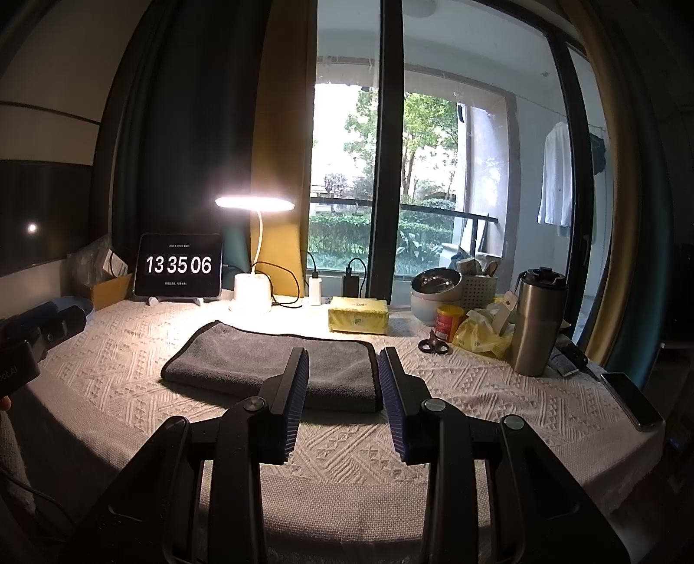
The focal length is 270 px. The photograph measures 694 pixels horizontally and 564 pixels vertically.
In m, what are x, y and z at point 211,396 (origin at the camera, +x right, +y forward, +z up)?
(-0.168, 0.288, -0.143)

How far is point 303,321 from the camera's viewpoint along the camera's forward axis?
0.58 meters

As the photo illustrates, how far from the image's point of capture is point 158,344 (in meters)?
0.39

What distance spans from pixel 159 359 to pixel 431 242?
2.50m

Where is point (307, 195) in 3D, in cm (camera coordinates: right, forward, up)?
(-8.8, 62.8, 21.5)

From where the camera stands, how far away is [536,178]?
1812 millimetres

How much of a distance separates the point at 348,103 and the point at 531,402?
160.5 cm

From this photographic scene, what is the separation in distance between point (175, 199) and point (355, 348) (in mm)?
632

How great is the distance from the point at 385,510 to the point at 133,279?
73.1 centimetres

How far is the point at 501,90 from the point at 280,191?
2.52 metres

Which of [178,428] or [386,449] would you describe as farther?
[386,449]

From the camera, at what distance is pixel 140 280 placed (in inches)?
21.75

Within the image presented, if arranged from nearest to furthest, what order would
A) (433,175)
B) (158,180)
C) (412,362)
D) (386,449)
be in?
(386,449), (412,362), (158,180), (433,175)

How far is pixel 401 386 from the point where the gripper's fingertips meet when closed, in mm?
44

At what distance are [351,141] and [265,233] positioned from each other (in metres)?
1.00

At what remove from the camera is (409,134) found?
2.20 metres

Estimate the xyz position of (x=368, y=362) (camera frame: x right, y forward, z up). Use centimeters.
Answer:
(3.5, 37.1, -11.4)

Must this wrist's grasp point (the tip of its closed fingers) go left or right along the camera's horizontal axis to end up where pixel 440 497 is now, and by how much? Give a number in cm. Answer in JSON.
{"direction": "right", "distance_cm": 2.1}

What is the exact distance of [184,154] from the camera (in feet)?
1.93

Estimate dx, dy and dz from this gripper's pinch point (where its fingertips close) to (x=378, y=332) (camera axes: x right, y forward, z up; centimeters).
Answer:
(6.9, 39.8, -6.1)

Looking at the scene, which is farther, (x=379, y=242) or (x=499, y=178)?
(x=499, y=178)

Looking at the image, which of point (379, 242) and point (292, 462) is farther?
point (379, 242)

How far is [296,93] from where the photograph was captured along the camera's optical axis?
0.52 m

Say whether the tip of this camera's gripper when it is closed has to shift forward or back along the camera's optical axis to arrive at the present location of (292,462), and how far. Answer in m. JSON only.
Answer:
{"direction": "forward", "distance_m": 0.079}

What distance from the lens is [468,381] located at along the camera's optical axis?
35.5cm

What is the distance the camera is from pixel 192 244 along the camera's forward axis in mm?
634

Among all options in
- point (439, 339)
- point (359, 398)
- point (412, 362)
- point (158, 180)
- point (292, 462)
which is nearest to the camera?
point (292, 462)
